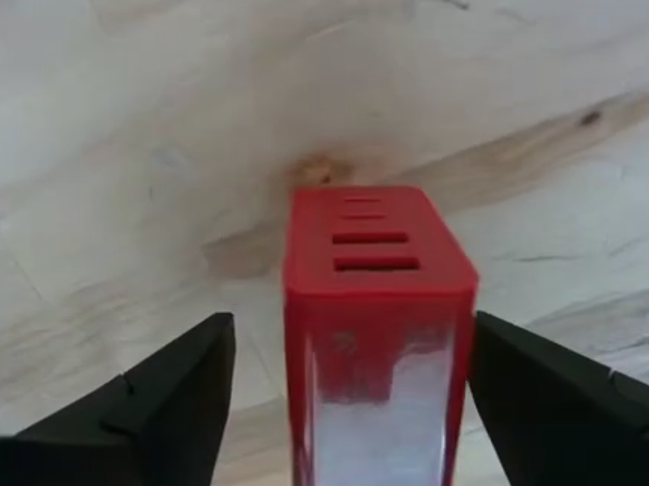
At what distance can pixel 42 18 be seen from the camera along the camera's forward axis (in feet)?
0.312

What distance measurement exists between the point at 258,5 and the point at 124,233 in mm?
61

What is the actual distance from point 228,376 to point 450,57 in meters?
0.079

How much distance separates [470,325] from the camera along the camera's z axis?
0.241ft

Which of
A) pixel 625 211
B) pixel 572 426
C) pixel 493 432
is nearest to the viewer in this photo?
pixel 572 426

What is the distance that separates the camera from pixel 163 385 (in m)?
0.069

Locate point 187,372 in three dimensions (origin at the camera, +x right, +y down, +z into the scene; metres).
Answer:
(-0.021, 0.020, 0.074)

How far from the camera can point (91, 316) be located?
12.6 cm

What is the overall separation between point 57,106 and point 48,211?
0.026m

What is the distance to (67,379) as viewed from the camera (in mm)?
134

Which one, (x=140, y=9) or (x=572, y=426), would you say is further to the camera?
(x=140, y=9)

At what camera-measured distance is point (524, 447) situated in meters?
0.083

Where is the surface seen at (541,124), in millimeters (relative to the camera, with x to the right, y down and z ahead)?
(46, -25, 106)

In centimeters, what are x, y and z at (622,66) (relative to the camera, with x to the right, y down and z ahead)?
(6.0, -3.6, 10.1)

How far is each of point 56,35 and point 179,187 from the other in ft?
0.130

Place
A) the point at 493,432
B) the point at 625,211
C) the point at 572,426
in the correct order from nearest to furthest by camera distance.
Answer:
the point at 572,426 < the point at 493,432 < the point at 625,211

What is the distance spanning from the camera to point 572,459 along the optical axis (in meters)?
0.071

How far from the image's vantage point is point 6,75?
100 millimetres

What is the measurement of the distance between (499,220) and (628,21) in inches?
1.82

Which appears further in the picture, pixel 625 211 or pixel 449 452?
pixel 625 211

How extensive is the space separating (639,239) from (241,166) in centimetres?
9.5

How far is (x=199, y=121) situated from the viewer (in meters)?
0.105
